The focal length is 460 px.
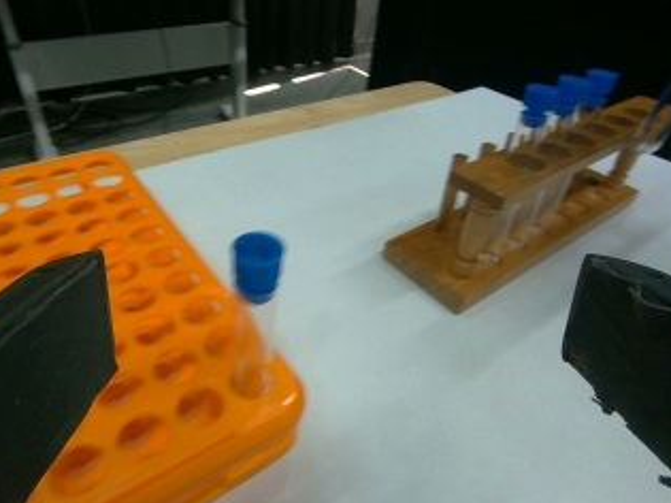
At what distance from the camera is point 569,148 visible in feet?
0.980

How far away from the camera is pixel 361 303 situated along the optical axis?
29.3cm

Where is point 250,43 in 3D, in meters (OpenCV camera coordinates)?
(-0.418, -1.014, 2.224)

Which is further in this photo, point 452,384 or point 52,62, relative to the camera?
point 52,62

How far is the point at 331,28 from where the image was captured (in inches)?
96.19

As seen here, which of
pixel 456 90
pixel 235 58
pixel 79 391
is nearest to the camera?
pixel 79 391

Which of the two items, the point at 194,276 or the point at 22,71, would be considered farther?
the point at 22,71

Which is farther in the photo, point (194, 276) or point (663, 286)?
point (194, 276)

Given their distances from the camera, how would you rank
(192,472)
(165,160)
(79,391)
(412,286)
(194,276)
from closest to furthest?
1. (79,391)
2. (192,472)
3. (194,276)
4. (412,286)
5. (165,160)

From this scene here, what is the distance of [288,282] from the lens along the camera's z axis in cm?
30.0

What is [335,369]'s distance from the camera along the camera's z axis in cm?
25.1

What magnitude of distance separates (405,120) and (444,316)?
0.988 feet

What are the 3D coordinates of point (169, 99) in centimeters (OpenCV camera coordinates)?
(-75.9, -69.6, 204.7)

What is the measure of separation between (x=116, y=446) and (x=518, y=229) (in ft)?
0.890

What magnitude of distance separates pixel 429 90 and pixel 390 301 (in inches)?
18.36

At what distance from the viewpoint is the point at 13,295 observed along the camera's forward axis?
6.5 centimetres

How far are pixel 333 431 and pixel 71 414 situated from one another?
0.169 m

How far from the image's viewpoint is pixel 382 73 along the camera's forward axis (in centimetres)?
155.3

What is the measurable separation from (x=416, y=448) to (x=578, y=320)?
0.516 ft

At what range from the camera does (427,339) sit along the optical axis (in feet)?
0.903

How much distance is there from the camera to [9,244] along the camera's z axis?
8.98 inches

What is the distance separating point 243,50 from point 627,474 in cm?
178.8

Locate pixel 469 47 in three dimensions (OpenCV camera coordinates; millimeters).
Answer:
(349, -534, 1245)
